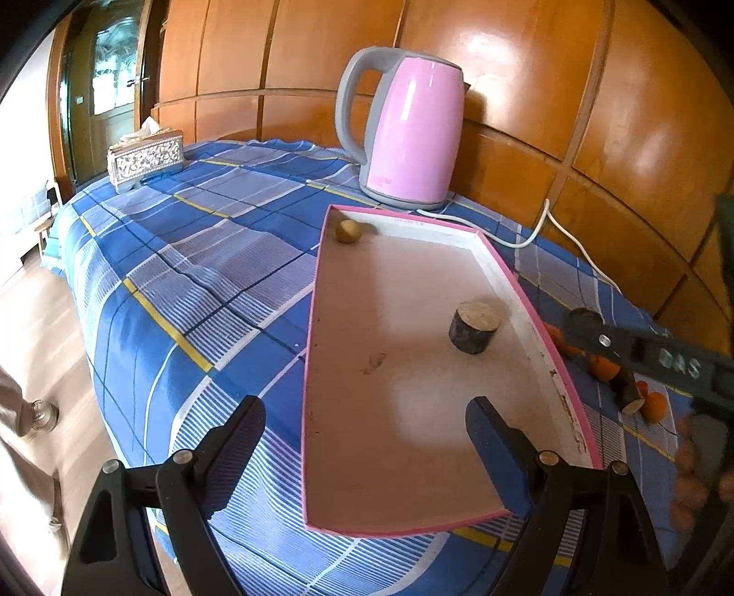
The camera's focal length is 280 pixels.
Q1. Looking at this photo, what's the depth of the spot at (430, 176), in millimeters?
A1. 358 mm.

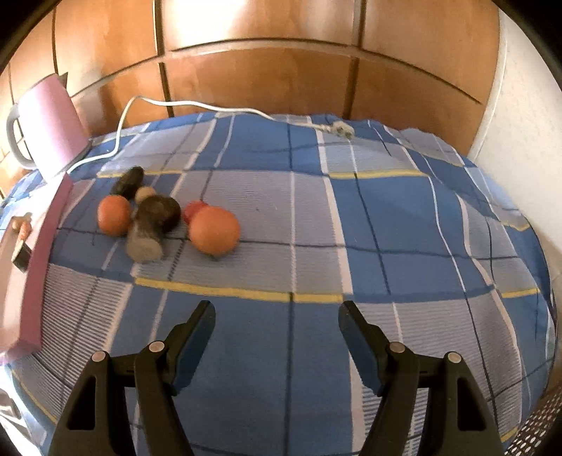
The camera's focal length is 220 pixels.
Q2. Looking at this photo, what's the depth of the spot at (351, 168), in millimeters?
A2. 237 mm.

